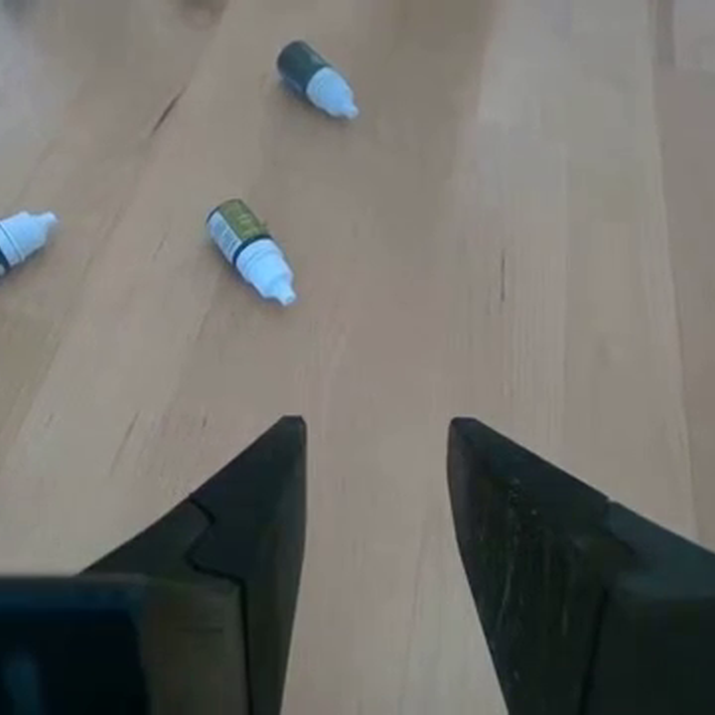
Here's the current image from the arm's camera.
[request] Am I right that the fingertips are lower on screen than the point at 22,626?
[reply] No.
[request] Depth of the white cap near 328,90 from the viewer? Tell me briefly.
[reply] The depth is 295 millimeters.
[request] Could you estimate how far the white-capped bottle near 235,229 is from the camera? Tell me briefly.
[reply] 246 millimeters.
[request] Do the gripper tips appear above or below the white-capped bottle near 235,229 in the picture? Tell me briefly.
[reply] The gripper tips appear below the white-capped bottle near 235,229 in the picture.
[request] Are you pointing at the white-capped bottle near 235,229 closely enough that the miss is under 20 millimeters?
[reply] No.
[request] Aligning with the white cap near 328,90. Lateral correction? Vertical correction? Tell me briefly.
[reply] About 4 millimeters to the left and 67 millimeters up.
